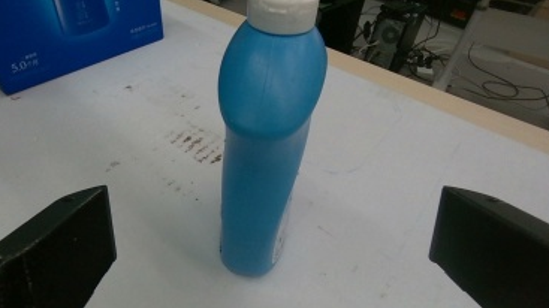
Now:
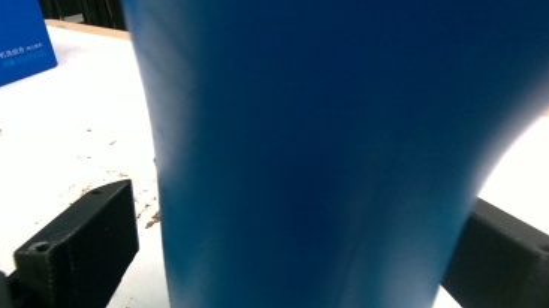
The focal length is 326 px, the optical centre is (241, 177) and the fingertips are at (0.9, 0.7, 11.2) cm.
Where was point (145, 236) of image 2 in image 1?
[210, 167]
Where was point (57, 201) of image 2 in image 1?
[164, 139]
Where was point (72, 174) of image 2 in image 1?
[172, 124]
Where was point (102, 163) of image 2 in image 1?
[189, 120]
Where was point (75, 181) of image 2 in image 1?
[174, 129]
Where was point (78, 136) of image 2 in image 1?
[176, 99]
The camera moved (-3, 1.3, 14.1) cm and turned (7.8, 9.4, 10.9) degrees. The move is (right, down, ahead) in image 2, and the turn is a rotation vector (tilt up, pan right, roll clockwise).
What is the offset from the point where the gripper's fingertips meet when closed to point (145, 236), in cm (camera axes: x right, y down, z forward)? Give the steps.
Match in image 1: (210, 167)
Lens distortion: small
With the camera's turn undone = (210, 167) rotated by (-7.8, -9.4, -10.9) degrees = (157, 223)
Shift in y = 223 - 236 = -13 px
Pixels from centre = 223 - 177 = 46 px
Depth = (focal length × move down - pixels from centre × move ahead) / shift = (326 × 1.3 - 46 × 14.1) / (-13) = (423.8 - 648.6) / (-13) = -224.8 / (-13) = 17.3 cm
Right of the camera = (x - centre x) × depth / focal length = (145 - 241) × 17.3 / 326 = -5.1 cm
Down from the camera = (y - centre y) × depth / focal length = (236 - 177) × 17.3 / 326 = 3.1 cm
From the fingertips = (right, down, depth) - fingertips = (-5.1, 3.1, 17.3) - (0.9, 0.7, 11.2) = (-6.0, 2.4, 6.1) cm
Between the fingers? no
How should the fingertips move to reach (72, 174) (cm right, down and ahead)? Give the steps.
Match in image 1: (172, 124)
Lens distortion: small
With the camera's turn undone = (172, 124) rotated by (-7.8, -9.4, -10.9) degrees = (110, 187)
Shift in x = 110 - 72 = 38 px
Pixels from centre = 110 - 241 = -131 px
Depth = (focal length × move right - pixels from centre × move ahead) / shift = (326 × (-3) - (-131) × 14.1) / 38 = (-978 - (-1847.1)) / 38 = 869.1 / 38 = 22.9 cm
Right of the camera = (x - centre x) × depth / focal length = (72 - 241) × 22.9 / 326 = -11.9 cm
Down from the camera = (y - centre y) × depth / focal length = (174 - 177) × 22.9 / 326 = -0.2 cm
From the fingertips = (right, down, depth) - fingertips = (-11.9, -0.2, 22.9) - (0.9, 0.7, 11.2) = (-12.8, -0.9, 11.7) cm
Between the fingers? no
